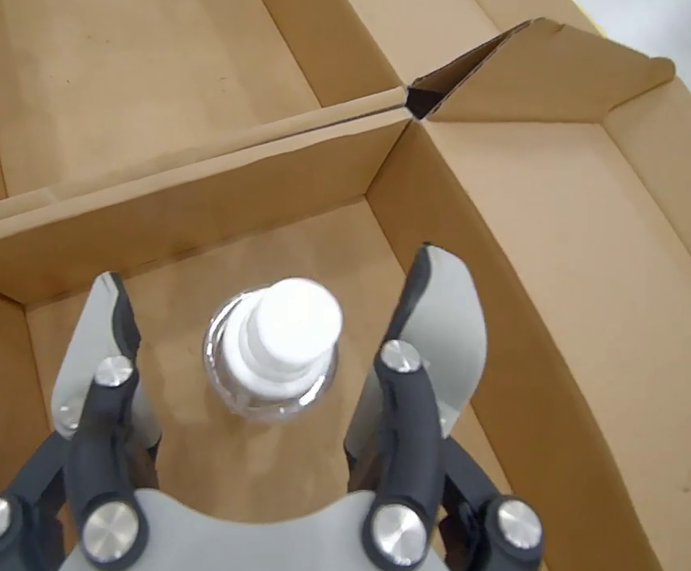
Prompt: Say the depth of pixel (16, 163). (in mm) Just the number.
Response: 189

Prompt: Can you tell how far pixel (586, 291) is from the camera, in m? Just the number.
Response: 0.192

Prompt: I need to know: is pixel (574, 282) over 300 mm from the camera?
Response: Nope.

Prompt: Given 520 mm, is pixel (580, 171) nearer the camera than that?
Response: Yep.

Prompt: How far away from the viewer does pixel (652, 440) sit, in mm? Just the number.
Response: 176

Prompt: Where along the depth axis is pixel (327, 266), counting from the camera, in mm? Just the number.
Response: 221

